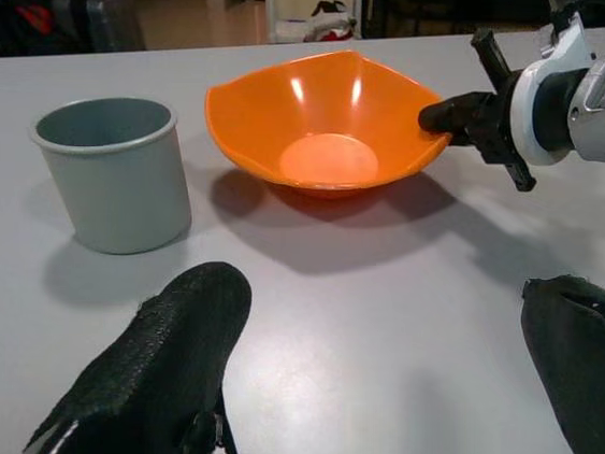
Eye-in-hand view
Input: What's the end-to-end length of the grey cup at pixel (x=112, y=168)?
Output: It's about 10.6cm long.
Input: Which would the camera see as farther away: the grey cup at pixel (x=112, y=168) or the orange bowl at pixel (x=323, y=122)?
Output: That would be the orange bowl.
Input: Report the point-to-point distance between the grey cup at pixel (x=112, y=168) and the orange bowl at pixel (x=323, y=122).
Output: That's roughly 21.7cm.
